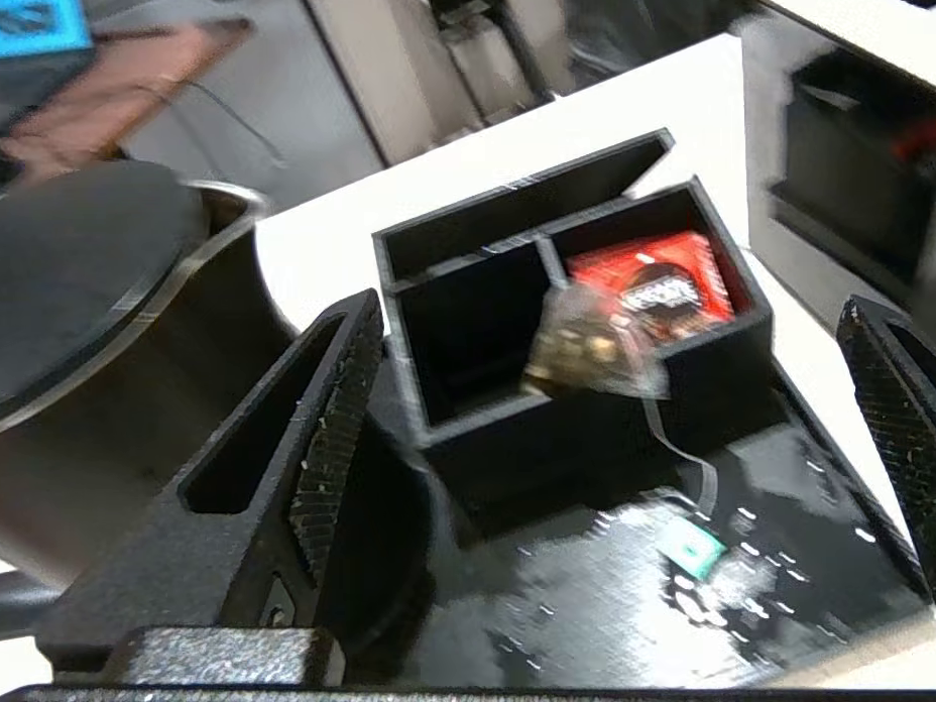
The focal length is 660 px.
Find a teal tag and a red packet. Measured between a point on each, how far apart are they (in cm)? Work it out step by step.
Teal tag: at (691, 550), depth ≈ 27.4 cm
Red packet: at (664, 277), depth ≈ 31.7 cm
Gap in the image plane ≈ 11.9 cm
Depth gap = 31.7 - 27.4 = 4.3 cm
Straight-line distance = √(gap in the image plane² + depth gap²) = √(11.9² + 4.3²) = 12.7 cm
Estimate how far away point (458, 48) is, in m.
1.328
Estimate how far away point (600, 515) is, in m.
0.295
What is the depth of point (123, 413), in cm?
17.2
